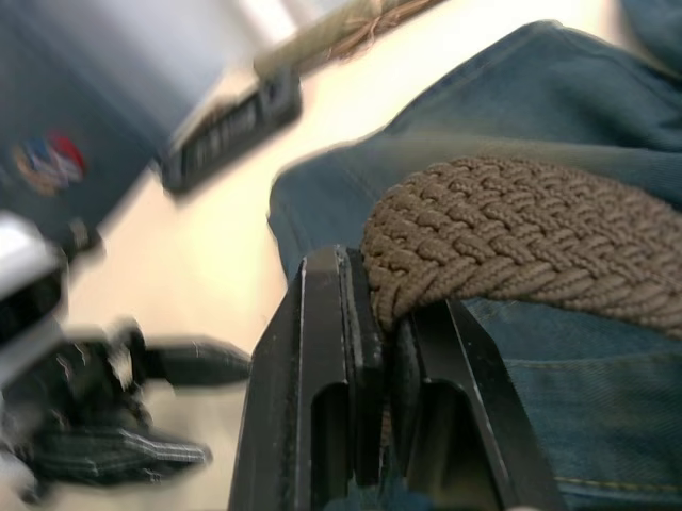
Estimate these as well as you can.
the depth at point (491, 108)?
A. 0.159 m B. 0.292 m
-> B.
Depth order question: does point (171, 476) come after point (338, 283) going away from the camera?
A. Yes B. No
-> A.
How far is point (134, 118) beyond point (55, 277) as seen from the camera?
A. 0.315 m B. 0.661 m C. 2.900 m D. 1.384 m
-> B.
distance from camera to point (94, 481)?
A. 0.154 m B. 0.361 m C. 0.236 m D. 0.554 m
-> A.
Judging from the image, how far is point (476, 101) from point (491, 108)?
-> 0.020 m
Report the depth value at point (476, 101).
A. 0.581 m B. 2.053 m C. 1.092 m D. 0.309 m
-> D.
